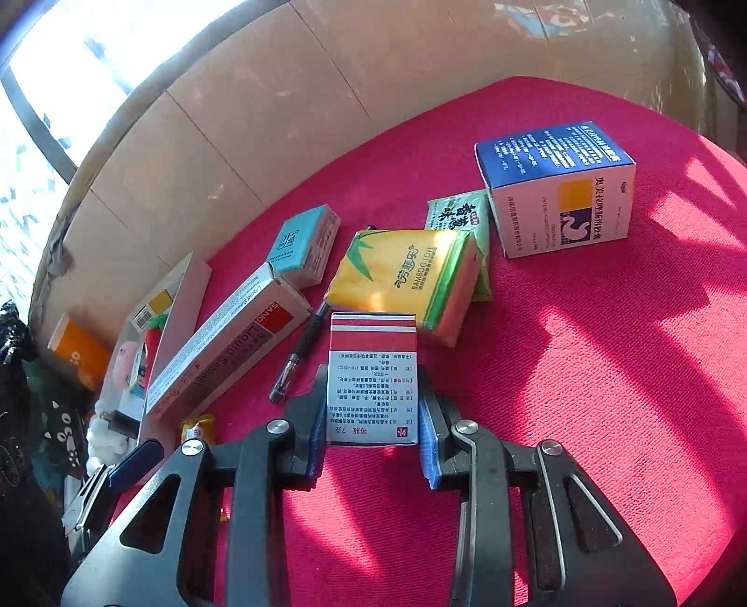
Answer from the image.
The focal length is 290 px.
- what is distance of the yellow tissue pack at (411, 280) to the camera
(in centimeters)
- 12.9 centimeters
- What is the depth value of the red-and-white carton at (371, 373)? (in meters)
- 0.098 meters
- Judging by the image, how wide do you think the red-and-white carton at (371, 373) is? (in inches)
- 1.3 inches
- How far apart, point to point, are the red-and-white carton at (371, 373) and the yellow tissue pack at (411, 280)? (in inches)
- 2.0 inches
